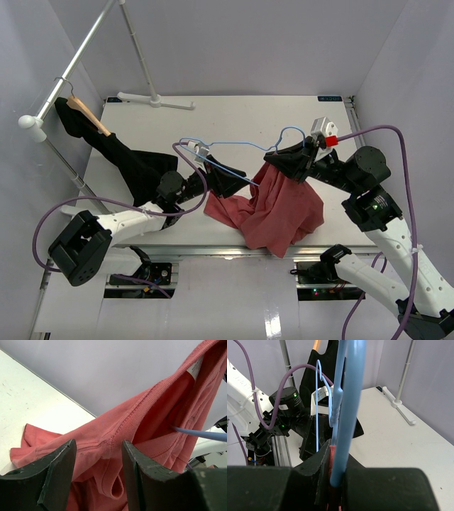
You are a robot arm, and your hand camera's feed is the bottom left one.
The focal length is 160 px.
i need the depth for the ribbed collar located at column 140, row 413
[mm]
148

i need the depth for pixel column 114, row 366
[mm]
644

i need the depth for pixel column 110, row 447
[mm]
158

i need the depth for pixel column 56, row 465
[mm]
90

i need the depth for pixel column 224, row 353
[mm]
155

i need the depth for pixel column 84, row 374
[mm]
671

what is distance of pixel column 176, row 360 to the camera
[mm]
602

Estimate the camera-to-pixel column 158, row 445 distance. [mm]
178

